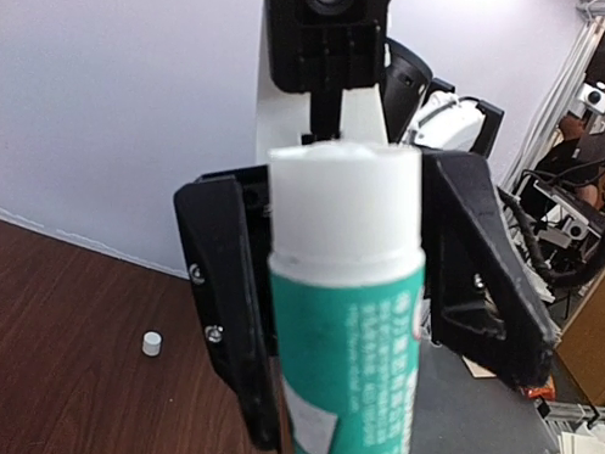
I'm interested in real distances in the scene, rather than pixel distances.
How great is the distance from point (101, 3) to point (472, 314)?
0.703m

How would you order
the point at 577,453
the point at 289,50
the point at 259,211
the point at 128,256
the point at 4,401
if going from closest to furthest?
1. the point at 289,50
2. the point at 259,211
3. the point at 4,401
4. the point at 577,453
5. the point at 128,256

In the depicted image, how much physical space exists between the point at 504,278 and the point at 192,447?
43.7 centimetres

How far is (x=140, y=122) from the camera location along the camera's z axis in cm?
64.1

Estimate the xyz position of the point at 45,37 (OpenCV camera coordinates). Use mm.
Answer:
(-446, -331, 569)

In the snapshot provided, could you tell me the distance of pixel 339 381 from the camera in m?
0.054

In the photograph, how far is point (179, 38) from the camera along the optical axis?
590mm

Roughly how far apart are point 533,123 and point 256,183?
0.689 m

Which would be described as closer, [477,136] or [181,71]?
[477,136]

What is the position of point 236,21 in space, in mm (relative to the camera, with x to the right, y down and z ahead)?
(-107, -320, 584)

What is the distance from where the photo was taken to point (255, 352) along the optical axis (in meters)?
0.076

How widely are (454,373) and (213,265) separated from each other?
0.732m

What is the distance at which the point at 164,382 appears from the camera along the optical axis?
0.479m

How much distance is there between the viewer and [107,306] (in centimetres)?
56.2

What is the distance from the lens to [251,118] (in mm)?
649

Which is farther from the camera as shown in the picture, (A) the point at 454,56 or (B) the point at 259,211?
(A) the point at 454,56

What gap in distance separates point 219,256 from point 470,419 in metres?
0.660

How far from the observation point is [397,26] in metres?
0.589

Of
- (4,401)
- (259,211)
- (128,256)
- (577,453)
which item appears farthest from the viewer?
(128,256)

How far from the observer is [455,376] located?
69.2cm

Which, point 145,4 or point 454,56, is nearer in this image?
point 145,4

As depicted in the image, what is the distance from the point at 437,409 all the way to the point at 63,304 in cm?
60.4

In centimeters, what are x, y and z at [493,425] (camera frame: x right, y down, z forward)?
(32.5, 33.9, 59.2)
